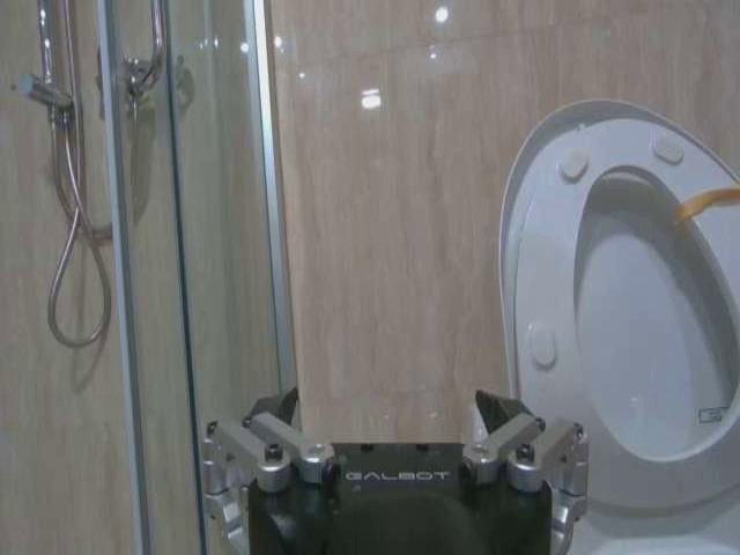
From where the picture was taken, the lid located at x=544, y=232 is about 52.8 cm away.
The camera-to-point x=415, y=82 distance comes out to 88.2 cm.
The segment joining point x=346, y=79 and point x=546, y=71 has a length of 46.8 cm.
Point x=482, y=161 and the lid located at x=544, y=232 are 36.9 cm apart.
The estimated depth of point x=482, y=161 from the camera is 86.2 cm.
